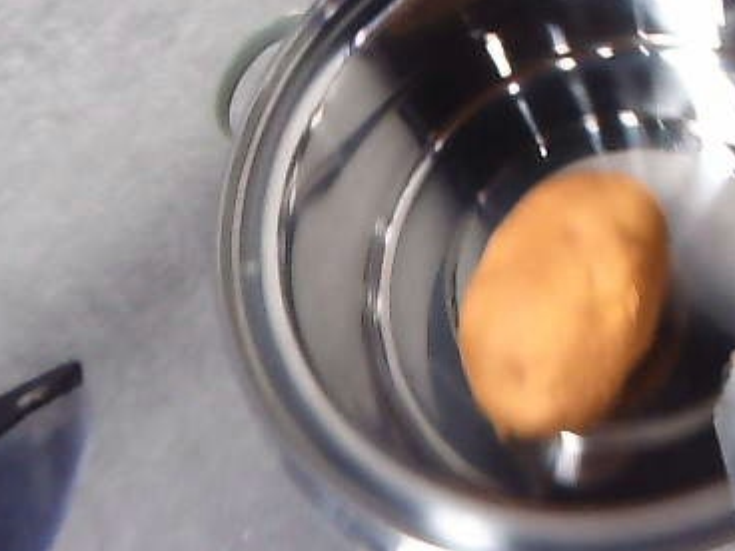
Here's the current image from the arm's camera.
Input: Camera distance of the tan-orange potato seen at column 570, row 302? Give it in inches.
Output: 11.0in
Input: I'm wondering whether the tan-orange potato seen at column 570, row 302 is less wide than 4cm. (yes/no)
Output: no
